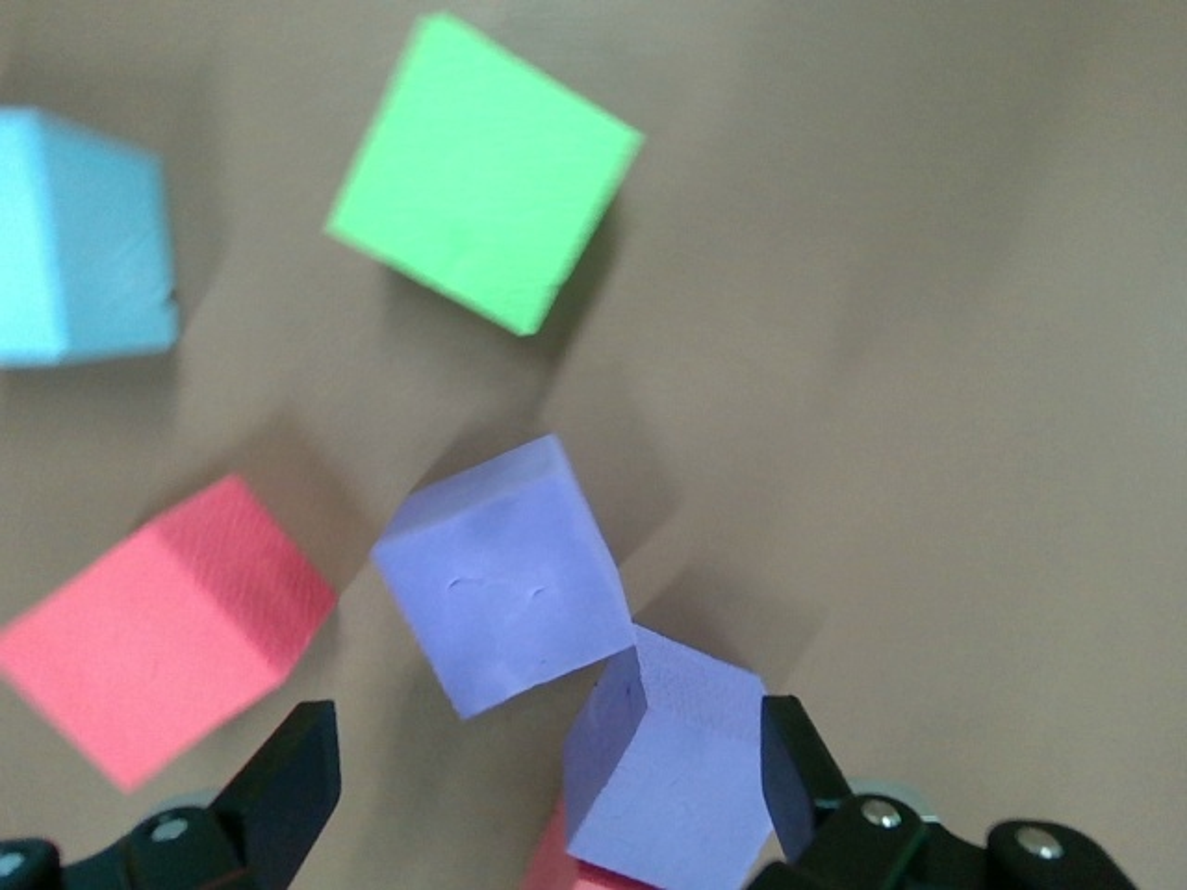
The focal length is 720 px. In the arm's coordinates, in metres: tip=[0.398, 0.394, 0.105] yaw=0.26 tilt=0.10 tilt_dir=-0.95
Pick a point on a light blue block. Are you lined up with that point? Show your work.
Light blue block: at (84, 217)
Spot straight below the gripper: (553, 623)
Offset right in the image ≈ -0.128 m
Offset up in the image ≈ 0.116 m
Image right, in the arm's axes = (cos(yaw), sin(yaw)) = (cos(0.26), sin(0.26)) = (0.966, 0.257)
Image up, in the arm's axes = (-sin(yaw), cos(yaw)) = (-0.257, 0.966)
Move = offset right × image right + offset up × image up = -0.128 × (0.966, 0.257) + 0.116 × (-0.257, 0.966) = (-0.153, 0.079) m
Goal = tip + move = (0.398, 0.394) + (-0.153, 0.079) = (0.245, 0.473) m
Distance to move = √((-0.153)² + 0.079²) = 0.172 m
Lined up (within 0.02 m)? 0.172 ≥ 0.02, so no
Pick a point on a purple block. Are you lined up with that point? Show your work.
Purple block: at (496, 566)
Spot straight below the gripper: (553, 623)
Offset right in the image ≈ -0.015 m
Offset up in the image ≈ 0.017 m
Image right, in the arm's axes = (cos(yaw), sin(yaw)) = (cos(0.26), sin(0.26)) = (0.966, 0.257)
Image up, in the arm's axes = (-sin(yaw), cos(yaw)) = (-0.257, 0.966)
Move = offset right × image right + offset up × image up = -0.015 × (0.966, 0.257) + 0.017 × (-0.257, 0.966) = (-0.019, 0.013) m
Goal = tip + move = (0.398, 0.394) + (-0.019, 0.013) = (0.379, 0.407) m
Distance to move = √((-0.019)² + 0.013²) = 0.023 m
Lined up (within 0.02 m)? 0.023 ≥ 0.02, so no
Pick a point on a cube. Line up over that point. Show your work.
Cube: at (485, 177)
Spot straight below the gripper: (553, 623)
Offset right in the image ≈ -0.014 m
Offset up in the image ≈ 0.122 m
Image right, in the arm's axes = (cos(yaw), sin(yaw)) = (cos(0.26), sin(0.26)) = (0.966, 0.257)
Image up, in the arm's axes = (-sin(yaw), cos(yaw)) = (-0.257, 0.966)
Move = offset right × image right + offset up × image up = -0.014 × (0.966, 0.257) + 0.122 × (-0.257, 0.966) = (-0.045, 0.114) m
Goal = tip + move = (0.398, 0.394) + (-0.045, 0.114) = (0.353, 0.508) m
Distance to move = √((-0.045)² + 0.114²) = 0.123 m
Lined up before the move (within 0.02 m)? 0.123 ≥ 0.02, so no
